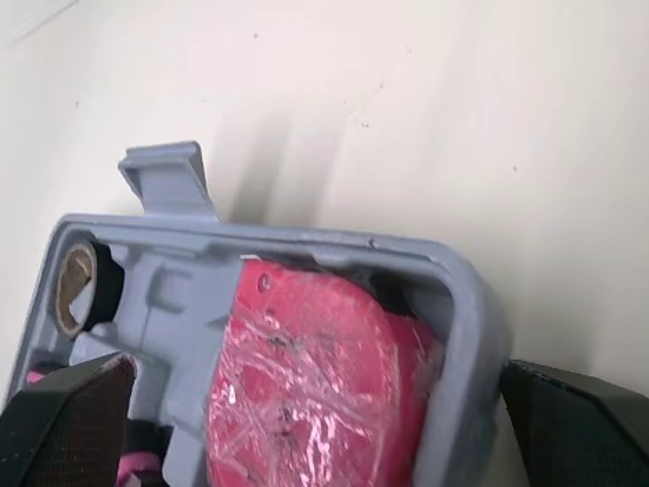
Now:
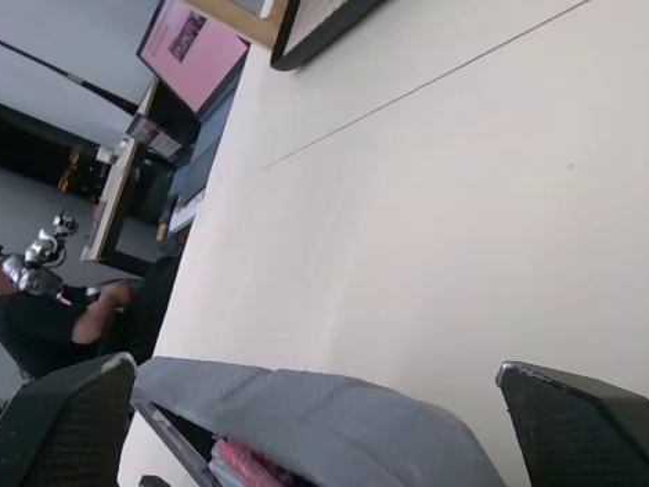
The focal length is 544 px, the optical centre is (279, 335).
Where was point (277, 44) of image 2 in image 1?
out of view
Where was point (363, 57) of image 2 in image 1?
out of view
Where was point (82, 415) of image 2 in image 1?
on the gripper
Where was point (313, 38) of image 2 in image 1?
out of view
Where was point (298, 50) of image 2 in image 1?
out of view
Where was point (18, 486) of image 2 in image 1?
on the gripper
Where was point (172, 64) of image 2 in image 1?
out of view
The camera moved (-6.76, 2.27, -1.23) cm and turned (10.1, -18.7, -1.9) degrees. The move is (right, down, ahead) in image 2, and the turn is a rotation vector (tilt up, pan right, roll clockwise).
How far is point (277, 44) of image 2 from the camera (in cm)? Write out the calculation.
Same point in image 1: out of view, so can't triangulate
Estimated depth ≈ 50.4 cm
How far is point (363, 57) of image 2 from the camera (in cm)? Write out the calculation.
Same point in image 1: out of view, so can't triangulate
Estimated depth ≈ 38.7 cm
